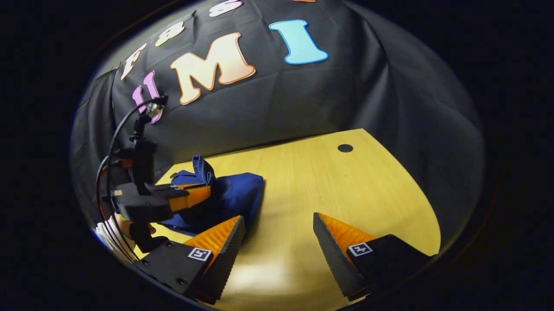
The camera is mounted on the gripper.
Estimate the camera's range to the point at <345, 100>. Roughly is fine. Spell it out.

Forty-nine centimetres

Could you check if the point at <327, 219> is closer to the camera than 20 centimetres? True or false?

True

Find the distance between the point at <282, 125> and the camera. Roughly is fine. Spell it out.

Fifty-seven centimetres

